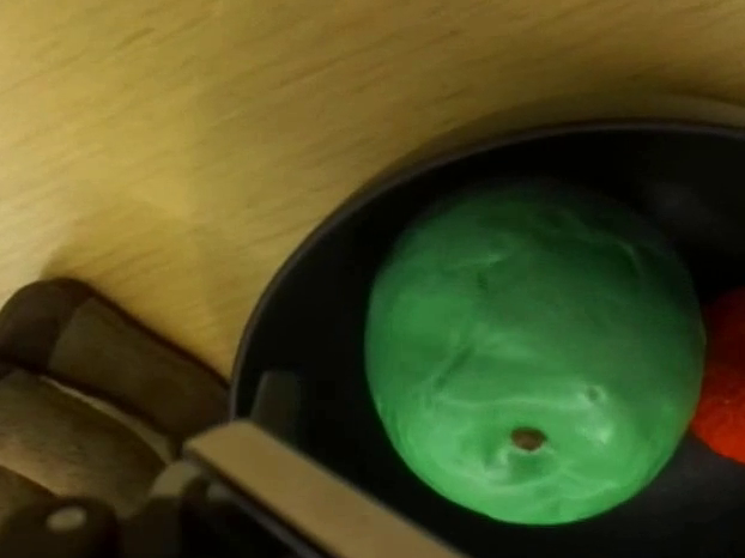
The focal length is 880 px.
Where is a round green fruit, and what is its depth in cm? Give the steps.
Pixel: (535, 358)
Edges: (368, 312), (699, 395)
Size in the image = sqrt((699 - 368)^2 + (395 - 312)^2) = 341 px
Actual size: about 7.2 cm
Distance from the camera = focal length * actual size / size in the image = 880 * 7.2 / 341 = 18.6 cm
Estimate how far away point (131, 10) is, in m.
0.22
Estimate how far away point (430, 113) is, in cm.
22.3
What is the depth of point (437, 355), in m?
0.18
